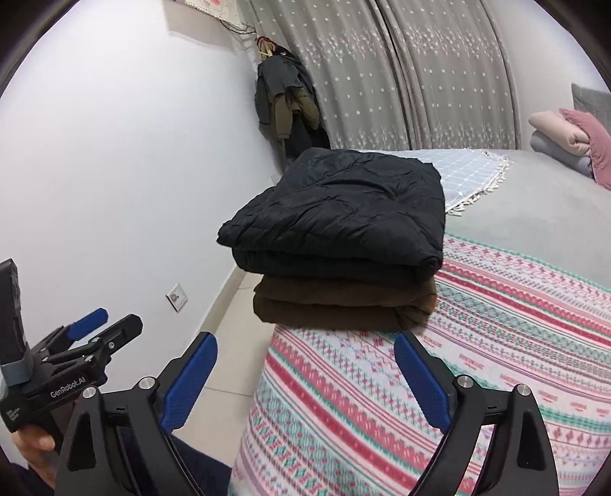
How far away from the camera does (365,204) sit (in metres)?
0.28

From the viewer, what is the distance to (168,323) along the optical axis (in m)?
0.76

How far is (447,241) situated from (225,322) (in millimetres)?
984

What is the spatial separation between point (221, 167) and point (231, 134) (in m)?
0.31

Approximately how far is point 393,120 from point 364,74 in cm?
52.1

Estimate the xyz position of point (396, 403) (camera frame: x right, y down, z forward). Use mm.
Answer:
(108, 163, 228)

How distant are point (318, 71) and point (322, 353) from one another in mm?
2263

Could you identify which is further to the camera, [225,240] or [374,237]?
[225,240]

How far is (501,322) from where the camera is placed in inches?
10.25

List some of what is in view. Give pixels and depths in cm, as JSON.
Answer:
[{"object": "fringe", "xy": [488, 188], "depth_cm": 58.9}]

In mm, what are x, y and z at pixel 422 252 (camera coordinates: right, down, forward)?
(130, -16, 237)

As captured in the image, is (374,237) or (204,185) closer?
(374,237)

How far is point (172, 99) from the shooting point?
783mm

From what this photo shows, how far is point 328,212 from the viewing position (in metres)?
0.27

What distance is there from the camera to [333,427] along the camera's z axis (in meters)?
0.22

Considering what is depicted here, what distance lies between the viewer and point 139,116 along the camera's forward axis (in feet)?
2.04

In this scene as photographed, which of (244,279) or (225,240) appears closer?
(225,240)

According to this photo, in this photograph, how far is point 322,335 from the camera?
329mm
